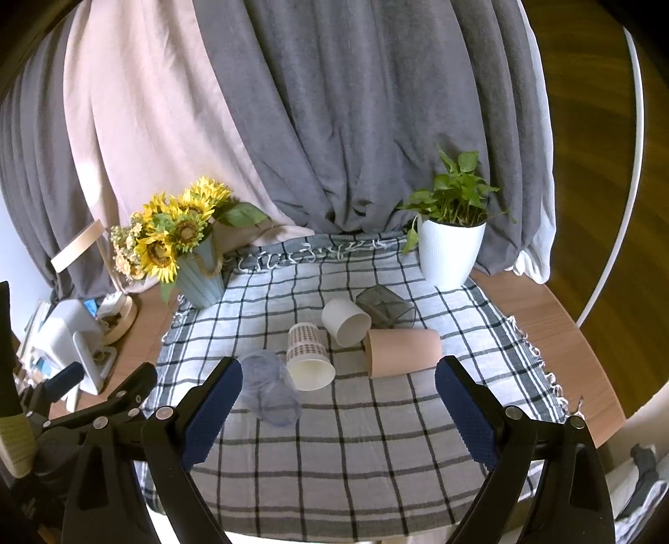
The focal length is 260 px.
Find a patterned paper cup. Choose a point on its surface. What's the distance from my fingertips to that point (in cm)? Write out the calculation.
Where the fingertips would meet: at (340, 358), depth ≈ 12.9 cm
Patterned paper cup: at (308, 357), depth ≈ 33.7 cm
Ahead = object depth − fingertip depth = 33.7 − 12.9 = 20.8 cm
Right of the fingertips ≈ -4.1 cm
Down from the fingertips ≈ 5.7 cm
Distance = √(ahead² + right² + down²) = √(20.8² + (-4.1)² + 5.7²) = 22.0 cm
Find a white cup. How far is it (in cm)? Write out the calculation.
Pixel: (346, 323)
Edge pixels: (331, 336), (357, 305)
Apparent size = √((357 − 331)² + (336 − 305)²) = 40 px
True size ≈ 6.4 cm
Depth = focal length × true size ÷ apparent size = 260 × 6.4 ÷ 40 = 41.6 cm
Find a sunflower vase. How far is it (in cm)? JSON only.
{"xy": [196, 268], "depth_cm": 46.9}
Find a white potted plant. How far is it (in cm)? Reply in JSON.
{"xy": [452, 247], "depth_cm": 43.3}
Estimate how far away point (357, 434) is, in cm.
30.8
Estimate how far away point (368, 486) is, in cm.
24.9
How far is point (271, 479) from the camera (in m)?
0.263
